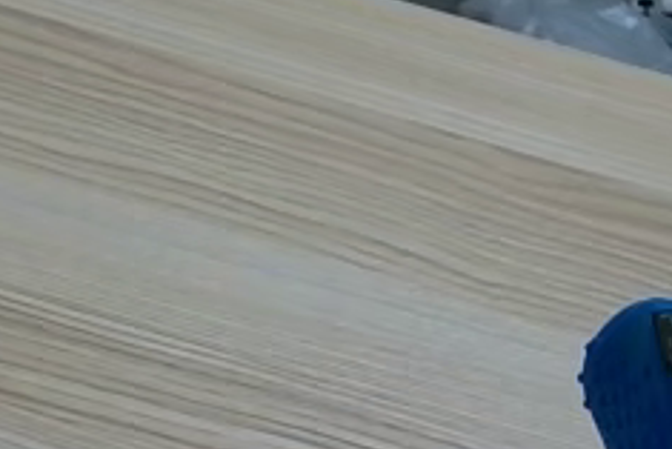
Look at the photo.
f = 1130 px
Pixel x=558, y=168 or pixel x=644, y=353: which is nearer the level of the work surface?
Pixel x=558, y=168

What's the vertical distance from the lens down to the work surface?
About 10.0 inches

